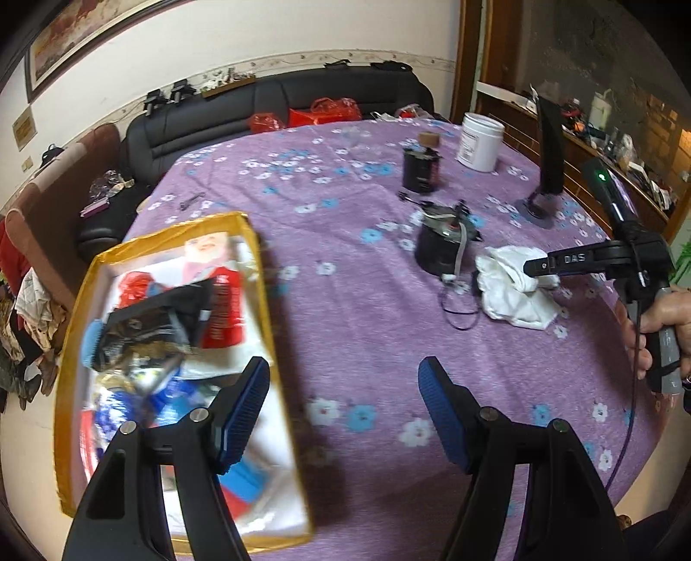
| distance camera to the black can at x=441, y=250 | 25 centimeters. |
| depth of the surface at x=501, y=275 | 24 centimeters. |
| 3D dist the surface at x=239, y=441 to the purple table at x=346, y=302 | 19 centimeters. |
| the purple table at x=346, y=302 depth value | 25 centimeters. |
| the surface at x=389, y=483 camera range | 15 centimeters. |
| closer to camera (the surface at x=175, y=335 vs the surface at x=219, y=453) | The surface at x=219, y=453. |
